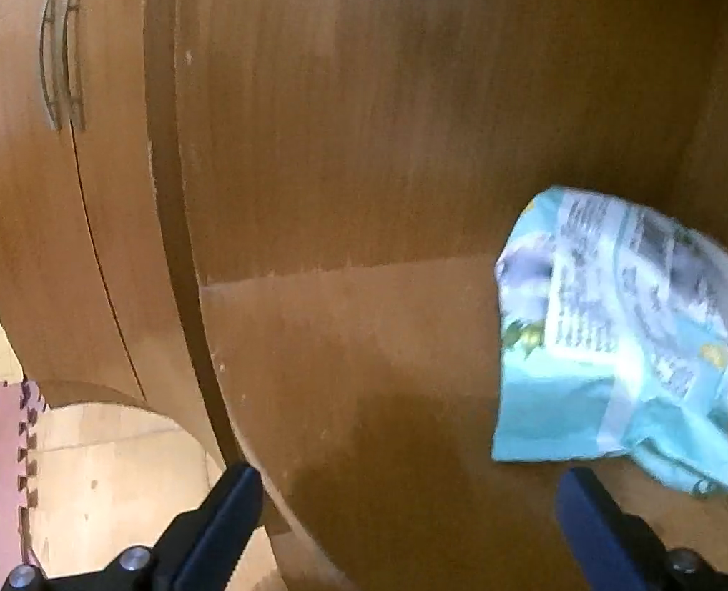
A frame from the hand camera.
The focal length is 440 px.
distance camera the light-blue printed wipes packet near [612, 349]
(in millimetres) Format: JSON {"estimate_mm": 138}
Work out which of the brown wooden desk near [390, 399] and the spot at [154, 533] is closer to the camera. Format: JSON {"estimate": "brown wooden desk near [390, 399]"}
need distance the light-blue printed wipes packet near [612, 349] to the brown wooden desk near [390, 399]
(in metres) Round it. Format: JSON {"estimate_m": 0.09}
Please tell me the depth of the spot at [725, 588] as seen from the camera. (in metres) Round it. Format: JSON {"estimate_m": 0.05}
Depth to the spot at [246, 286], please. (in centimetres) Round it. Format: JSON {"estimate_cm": 24}
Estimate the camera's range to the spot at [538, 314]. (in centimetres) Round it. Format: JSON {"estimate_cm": 16}
